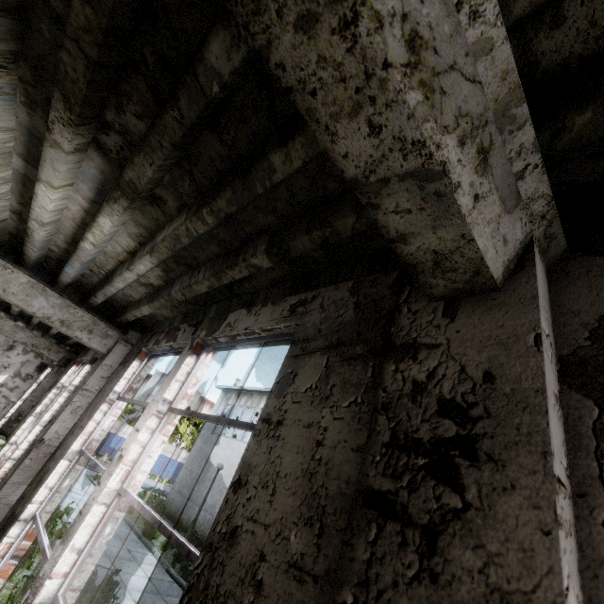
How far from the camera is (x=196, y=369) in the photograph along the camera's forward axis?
11.3ft

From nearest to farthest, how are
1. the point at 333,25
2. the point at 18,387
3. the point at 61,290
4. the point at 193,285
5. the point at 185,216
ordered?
the point at 333,25, the point at 185,216, the point at 193,285, the point at 61,290, the point at 18,387

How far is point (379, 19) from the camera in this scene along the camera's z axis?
2.28 feet

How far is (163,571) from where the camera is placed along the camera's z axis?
32.2 ft

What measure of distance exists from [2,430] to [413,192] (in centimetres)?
1200

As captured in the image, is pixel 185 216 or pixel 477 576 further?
pixel 185 216

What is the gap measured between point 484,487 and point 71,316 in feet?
19.7

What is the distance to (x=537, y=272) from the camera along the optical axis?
3.69 feet

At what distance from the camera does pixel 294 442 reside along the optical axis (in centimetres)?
165

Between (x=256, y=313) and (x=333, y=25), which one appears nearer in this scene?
(x=333, y=25)

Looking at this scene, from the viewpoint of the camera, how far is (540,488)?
74 cm

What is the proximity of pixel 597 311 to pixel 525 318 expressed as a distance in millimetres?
345

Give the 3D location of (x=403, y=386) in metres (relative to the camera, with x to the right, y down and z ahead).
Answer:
(0.39, 0.32, 1.16)

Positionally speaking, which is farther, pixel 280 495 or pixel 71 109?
pixel 71 109

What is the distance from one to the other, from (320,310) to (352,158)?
4.75 ft

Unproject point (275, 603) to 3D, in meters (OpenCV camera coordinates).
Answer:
(-0.11, 1.19, 1.20)

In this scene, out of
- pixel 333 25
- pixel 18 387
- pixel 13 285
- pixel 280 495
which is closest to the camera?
pixel 333 25

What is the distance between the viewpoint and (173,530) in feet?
6.65

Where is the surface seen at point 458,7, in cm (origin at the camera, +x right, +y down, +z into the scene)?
(42, -80, 82)

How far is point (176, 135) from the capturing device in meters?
1.80

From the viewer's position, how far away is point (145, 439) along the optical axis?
3025mm

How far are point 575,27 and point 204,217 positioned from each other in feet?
7.02

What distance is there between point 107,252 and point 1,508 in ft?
12.4
